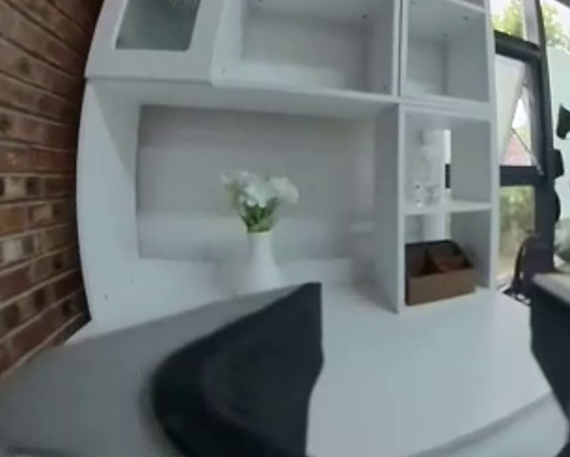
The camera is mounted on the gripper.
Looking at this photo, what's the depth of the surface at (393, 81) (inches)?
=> 21.0 inches
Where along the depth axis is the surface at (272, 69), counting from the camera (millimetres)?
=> 759 millimetres
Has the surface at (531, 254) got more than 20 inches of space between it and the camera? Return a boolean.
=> true
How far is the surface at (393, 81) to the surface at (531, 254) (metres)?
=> 1.262 metres
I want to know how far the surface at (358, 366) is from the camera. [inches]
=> 19.5 inches
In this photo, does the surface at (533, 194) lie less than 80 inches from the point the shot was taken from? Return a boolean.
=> true
